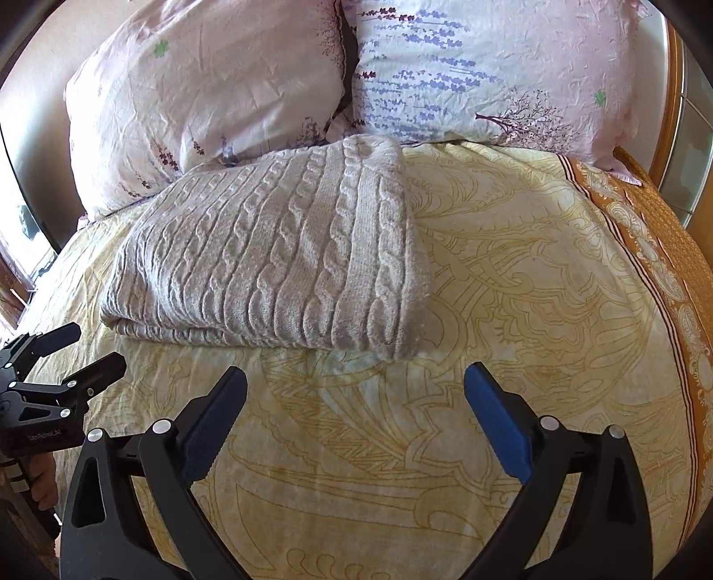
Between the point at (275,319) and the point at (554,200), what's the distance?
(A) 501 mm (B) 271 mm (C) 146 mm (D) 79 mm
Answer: (B)
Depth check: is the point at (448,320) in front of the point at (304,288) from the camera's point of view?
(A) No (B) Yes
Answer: (A)
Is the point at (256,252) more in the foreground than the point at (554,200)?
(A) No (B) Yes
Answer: (B)
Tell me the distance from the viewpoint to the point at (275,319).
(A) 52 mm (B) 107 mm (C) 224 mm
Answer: (B)
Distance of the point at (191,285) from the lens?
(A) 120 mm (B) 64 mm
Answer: (A)
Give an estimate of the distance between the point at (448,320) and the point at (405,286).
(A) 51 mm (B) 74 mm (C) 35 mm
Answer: (A)
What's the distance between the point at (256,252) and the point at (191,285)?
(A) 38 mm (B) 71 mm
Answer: (A)
